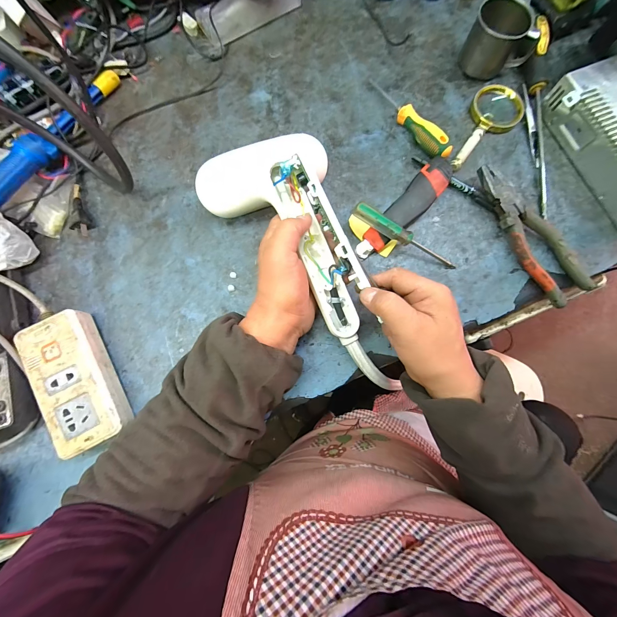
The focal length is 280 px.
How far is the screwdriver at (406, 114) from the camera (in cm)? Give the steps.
Edges: (370, 79), (447, 157)
Physical size across the view ≈ 14.8 cm
Apparent size = √((447 - 370)² + (157 - 79)²) = 110 px
Distance = focal length · physical size / apparent size = 280 · 14.8 / 110 = 37.7 cm
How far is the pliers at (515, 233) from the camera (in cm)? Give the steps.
Edges: (490, 167), (579, 288)
Physical size across the view ≈ 18.9 cm
Apparent size = √((579 - 490)² + (288 - 167)²) = 150 px
Distance = focal length · physical size / apparent size = 280 · 18.9 / 150 = 35.3 cm
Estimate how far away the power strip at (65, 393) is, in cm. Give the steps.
Edges: (48, 317), (99, 444)
Physical size across the view ≈ 15.4 cm
Apparent size = √((99 - 48)² + (444 - 317)²) = 137 px
Distance = focal length · physical size / apparent size = 280 · 15.4 / 137 = 31.5 cm
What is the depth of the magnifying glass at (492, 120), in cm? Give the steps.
Edges: (451, 161), (524, 105)
Physical size across the view ≈ 12.5 cm
Apparent size = √((524 - 451)² + (161 - 105)²) = 92 px
Distance = focal length · physical size / apparent size = 280 · 12.5 / 92 = 38.0 cm
